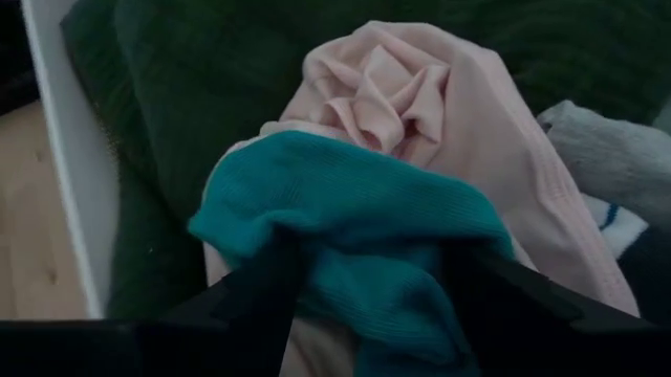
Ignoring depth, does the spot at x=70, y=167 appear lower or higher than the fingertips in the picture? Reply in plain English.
In the picture, the spot at x=70, y=167 appears higher than the fingertips.
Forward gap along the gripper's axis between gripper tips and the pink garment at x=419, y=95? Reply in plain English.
0.029 metres in the pointing direction.
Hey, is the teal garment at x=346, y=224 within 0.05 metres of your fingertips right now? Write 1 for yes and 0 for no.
1
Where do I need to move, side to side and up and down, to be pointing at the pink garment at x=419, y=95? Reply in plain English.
Move 0.019 metres to the right and 0.045 metres up.
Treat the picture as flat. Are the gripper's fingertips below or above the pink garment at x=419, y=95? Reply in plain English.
In the picture, the gripper's fingertips are below the pink garment at x=419, y=95.
